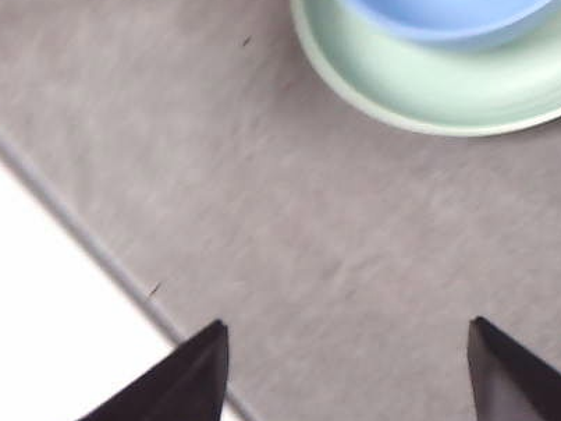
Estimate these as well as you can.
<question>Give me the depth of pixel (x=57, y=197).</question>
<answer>Around 15.8 in.</answer>
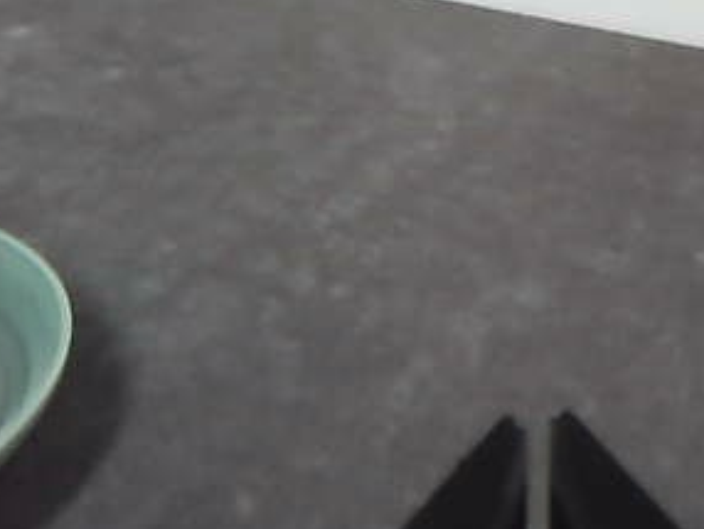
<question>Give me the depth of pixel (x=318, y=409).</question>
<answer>Around 14.7 in.</answer>
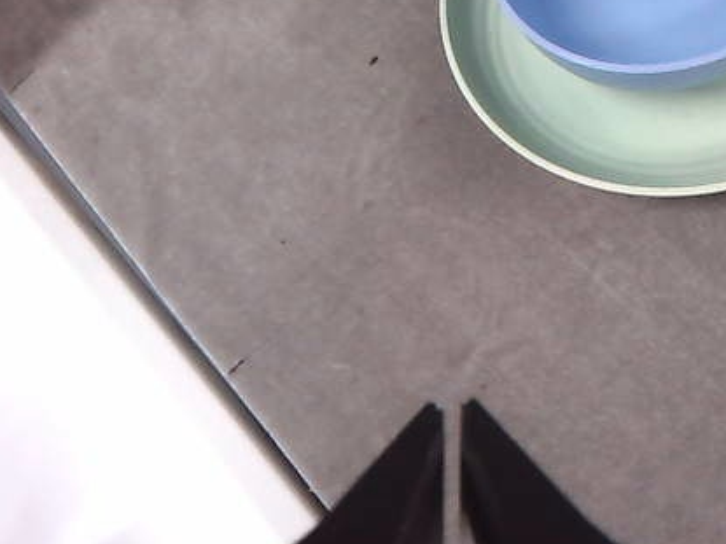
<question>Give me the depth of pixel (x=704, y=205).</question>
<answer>Around 12.0 in.</answer>
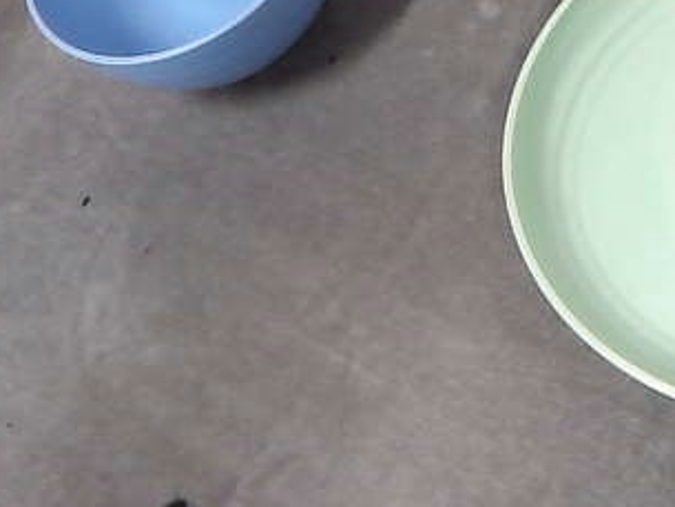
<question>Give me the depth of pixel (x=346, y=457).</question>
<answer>Around 13.6 in.</answer>
